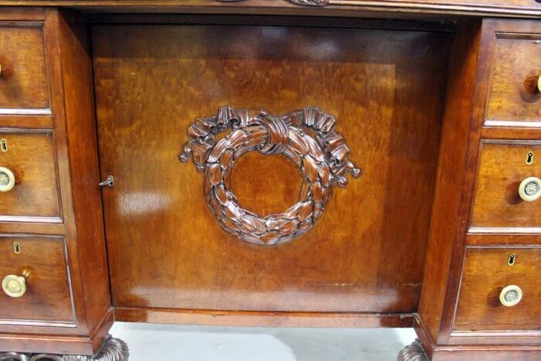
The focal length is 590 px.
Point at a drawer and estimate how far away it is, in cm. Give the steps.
Pixel: (506, 187)
Opposite edges: (502, 229), (511, 142)
Span in pixels = √((511 − 502)² + (229 − 142)²) = 87 px
Actual span ≈ 14.4 cm
Depth = focal length × actual span ÷ span in pixels = 590 × 14.4 ÷ 87 = 97.7 cm
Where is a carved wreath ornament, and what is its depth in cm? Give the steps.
Pixel: (270, 141)
Opposite edges: (180, 158), (358, 175)
Span in pixels = √((358 − 180)² + (175 − 158)²) = 179 px
Actual span ≈ 32.2 cm
Depth = focal length × actual span ÷ span in pixels = 590 × 32.2 ÷ 179 = 106.1 cm
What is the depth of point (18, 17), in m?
0.91
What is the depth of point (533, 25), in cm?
91.7
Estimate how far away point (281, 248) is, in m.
1.12
